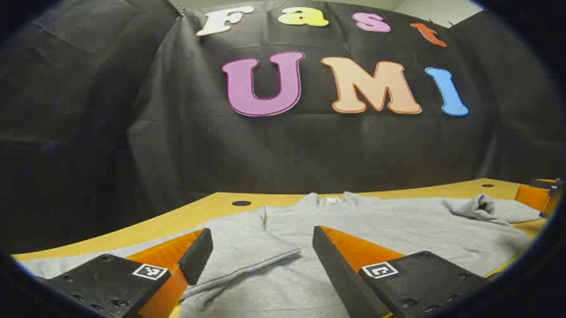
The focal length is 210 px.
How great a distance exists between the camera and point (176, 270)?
7.8cm

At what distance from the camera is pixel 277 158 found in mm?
699

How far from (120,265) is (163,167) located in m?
0.746

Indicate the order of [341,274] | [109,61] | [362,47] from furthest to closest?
[362,47], [109,61], [341,274]

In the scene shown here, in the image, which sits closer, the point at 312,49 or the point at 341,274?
the point at 341,274

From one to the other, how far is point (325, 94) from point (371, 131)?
0.225m

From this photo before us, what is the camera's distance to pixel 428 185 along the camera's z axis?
0.625 m

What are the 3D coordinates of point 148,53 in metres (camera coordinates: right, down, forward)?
(-0.582, -0.534, 0.638)

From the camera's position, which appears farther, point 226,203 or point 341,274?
point 226,203

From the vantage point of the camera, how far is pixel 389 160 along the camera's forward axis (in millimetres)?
677

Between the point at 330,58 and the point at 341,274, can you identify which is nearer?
the point at 341,274

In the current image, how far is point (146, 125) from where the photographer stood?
677 millimetres

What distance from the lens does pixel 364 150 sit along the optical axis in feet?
2.281

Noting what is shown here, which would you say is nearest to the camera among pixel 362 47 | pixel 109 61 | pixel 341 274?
pixel 341 274

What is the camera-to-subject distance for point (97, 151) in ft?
1.641

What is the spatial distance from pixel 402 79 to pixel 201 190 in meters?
0.946

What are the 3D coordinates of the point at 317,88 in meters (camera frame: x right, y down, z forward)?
(0.127, -0.281, 0.679)

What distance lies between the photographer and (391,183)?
0.675 metres

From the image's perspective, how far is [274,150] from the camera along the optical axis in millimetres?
700

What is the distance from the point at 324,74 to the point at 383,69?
26.4cm

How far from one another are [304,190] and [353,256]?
1.984ft

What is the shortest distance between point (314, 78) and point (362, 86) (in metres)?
0.181

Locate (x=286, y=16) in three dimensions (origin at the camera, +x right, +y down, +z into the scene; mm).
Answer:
(34, -732, 711)
